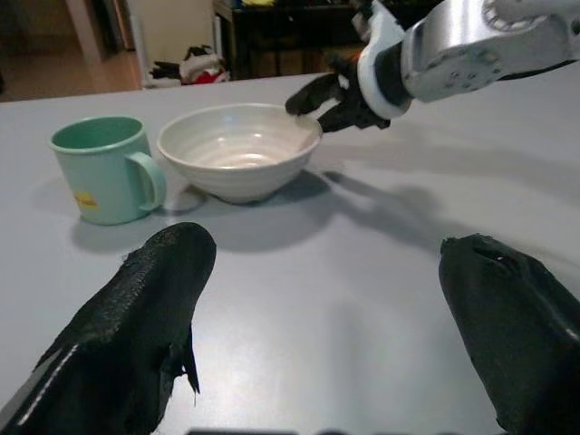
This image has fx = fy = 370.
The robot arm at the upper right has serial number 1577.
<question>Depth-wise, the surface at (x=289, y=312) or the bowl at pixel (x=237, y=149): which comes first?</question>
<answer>surface at (x=289, y=312)</answer>
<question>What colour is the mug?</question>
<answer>Light green</answer>
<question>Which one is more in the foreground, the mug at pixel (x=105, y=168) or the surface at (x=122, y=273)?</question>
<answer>surface at (x=122, y=273)</answer>
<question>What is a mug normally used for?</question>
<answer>Drinking from</answer>
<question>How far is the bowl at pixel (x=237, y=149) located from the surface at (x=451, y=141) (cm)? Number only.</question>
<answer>27.4</answer>
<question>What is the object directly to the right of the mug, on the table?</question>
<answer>A bowl</answer>
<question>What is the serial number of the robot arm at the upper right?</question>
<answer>1577</answer>
